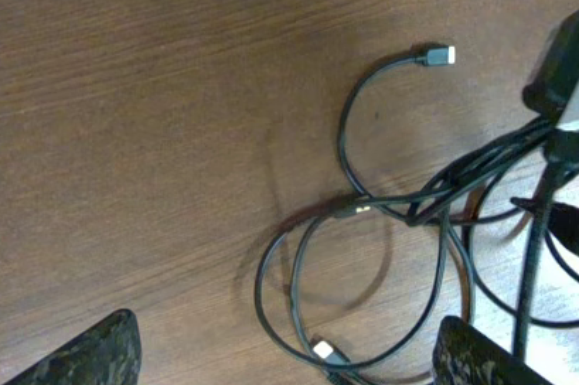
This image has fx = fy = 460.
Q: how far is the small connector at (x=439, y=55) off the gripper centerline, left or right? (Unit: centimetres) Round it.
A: Right 12 cm.
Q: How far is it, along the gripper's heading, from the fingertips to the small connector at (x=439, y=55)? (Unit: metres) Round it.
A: 0.30 m.
